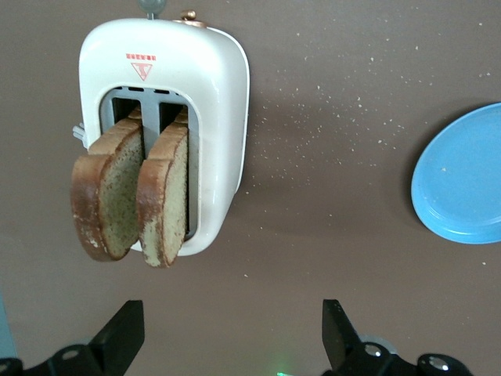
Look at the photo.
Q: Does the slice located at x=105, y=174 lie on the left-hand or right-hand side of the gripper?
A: left
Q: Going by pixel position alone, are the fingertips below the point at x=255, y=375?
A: no
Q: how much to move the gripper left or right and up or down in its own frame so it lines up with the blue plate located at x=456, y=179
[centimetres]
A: right 28.9 cm; up 5.6 cm
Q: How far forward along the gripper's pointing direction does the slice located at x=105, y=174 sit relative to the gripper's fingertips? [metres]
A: 0.060 m
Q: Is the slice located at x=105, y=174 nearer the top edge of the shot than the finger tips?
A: yes
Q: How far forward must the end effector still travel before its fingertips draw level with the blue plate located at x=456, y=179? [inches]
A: 10.0 in
